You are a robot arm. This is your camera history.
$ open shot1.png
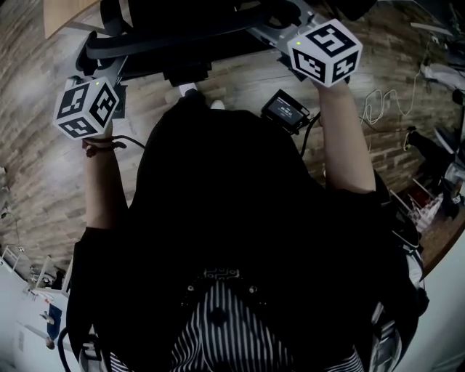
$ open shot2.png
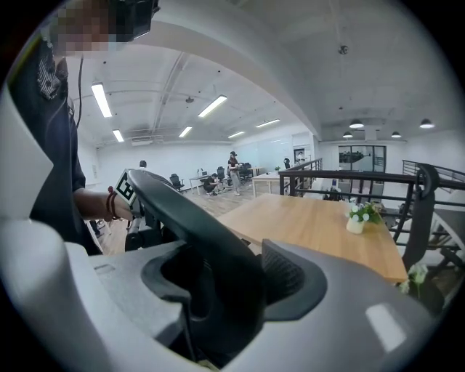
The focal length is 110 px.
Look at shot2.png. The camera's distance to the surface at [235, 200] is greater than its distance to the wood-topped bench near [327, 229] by 9.8 feet.
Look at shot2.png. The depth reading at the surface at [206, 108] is 8.4 feet.
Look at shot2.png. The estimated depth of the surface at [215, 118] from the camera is 15.7 feet.
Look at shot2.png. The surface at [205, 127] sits 18.8 feet from the camera.
